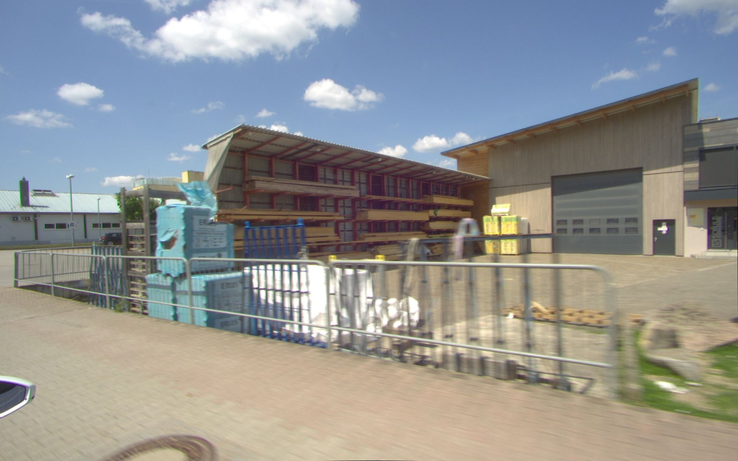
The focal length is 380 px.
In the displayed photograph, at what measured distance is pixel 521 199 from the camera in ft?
95.5

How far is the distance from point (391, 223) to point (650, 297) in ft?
53.2

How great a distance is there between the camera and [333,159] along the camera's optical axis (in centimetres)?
1905

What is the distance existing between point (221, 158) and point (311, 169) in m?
6.39

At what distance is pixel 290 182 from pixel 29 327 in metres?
11.8

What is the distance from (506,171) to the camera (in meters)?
29.8

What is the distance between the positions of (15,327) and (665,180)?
3005 cm

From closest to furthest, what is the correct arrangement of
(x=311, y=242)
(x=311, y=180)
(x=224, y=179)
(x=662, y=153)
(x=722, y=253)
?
(x=224, y=179)
(x=311, y=242)
(x=311, y=180)
(x=722, y=253)
(x=662, y=153)

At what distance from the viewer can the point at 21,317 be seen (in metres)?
6.90

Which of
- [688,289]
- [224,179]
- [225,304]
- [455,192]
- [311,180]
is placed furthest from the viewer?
[455,192]

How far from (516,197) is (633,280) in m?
15.8

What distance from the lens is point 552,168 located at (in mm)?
27611

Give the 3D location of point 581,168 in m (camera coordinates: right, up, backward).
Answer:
(14.85, 4.68, -26.38)

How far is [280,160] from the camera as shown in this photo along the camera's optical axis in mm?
18015

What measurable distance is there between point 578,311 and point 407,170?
1705 centimetres

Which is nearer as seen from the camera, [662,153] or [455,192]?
[662,153]

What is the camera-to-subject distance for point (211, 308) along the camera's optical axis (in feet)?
22.0

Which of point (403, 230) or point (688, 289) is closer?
point (688, 289)

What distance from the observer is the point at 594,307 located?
9.07 m

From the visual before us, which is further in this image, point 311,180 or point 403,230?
point 403,230

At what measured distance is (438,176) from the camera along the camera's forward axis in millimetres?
26284

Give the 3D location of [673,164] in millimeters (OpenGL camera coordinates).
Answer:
(18643, 4325, -23151)

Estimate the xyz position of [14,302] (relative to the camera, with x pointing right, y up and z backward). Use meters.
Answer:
(-7.66, -1.36, -8.15)
